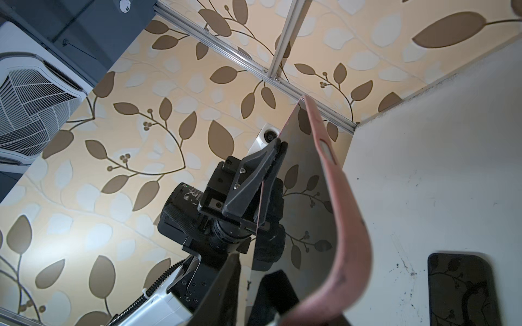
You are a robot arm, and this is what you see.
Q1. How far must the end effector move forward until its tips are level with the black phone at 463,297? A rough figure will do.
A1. 8 cm

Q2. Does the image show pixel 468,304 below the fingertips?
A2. Yes

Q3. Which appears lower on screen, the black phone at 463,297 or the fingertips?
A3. The black phone at 463,297

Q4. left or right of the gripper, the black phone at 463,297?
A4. Right

